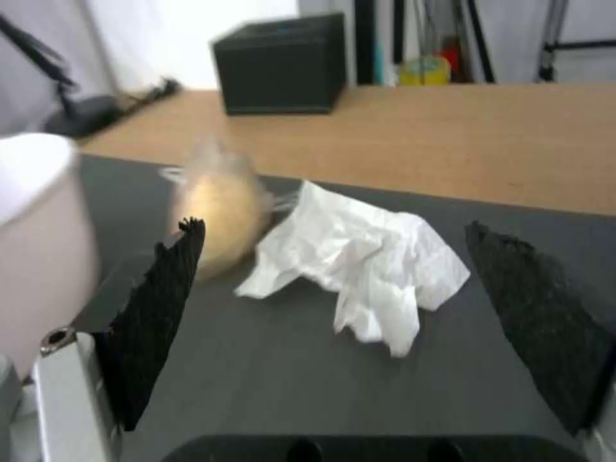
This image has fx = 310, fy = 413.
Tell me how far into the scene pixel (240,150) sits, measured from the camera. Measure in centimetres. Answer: about 44.1 centimetres
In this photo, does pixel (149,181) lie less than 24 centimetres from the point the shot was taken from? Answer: nope
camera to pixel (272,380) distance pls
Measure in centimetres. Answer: about 19.9 centimetres
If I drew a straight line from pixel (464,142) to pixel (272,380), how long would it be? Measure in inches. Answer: about 12.1 inches
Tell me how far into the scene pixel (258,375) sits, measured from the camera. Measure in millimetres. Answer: about 202 millimetres
